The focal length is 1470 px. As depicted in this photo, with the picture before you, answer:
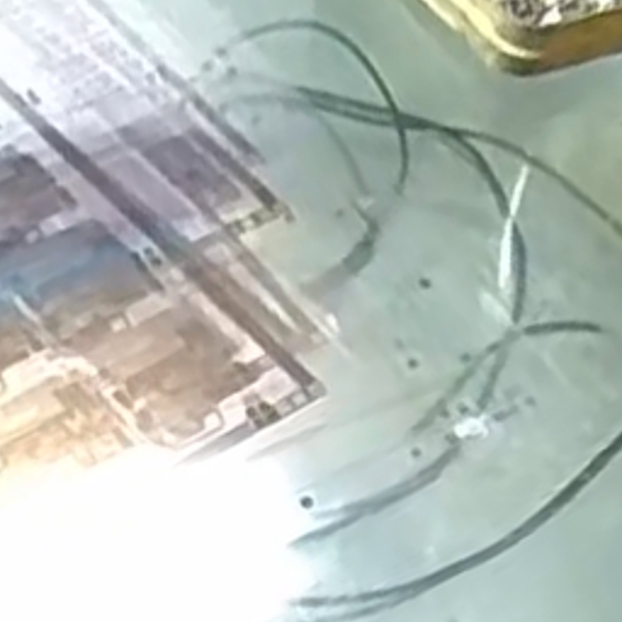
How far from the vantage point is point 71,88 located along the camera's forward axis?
42.8 cm

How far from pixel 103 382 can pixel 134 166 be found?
80mm

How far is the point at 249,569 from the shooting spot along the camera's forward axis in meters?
0.327

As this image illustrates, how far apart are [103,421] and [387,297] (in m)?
0.306

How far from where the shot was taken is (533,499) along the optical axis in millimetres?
558

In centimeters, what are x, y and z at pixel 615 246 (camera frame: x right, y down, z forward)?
(13.2, -2.7, 64.8)

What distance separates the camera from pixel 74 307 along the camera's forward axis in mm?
366

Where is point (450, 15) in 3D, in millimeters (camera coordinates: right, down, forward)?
(43, -92, 468)

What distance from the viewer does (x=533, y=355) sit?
0.621m

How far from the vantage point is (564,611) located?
52.9cm

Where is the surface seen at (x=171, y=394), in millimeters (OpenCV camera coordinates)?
(-33, 20, 350)

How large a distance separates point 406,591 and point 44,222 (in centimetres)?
20.4

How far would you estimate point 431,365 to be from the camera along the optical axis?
0.615m

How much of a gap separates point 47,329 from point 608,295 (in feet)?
1.108

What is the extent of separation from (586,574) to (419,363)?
116 millimetres

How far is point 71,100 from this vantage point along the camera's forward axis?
423 mm

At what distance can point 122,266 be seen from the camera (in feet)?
1.244

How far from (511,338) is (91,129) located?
0.870ft
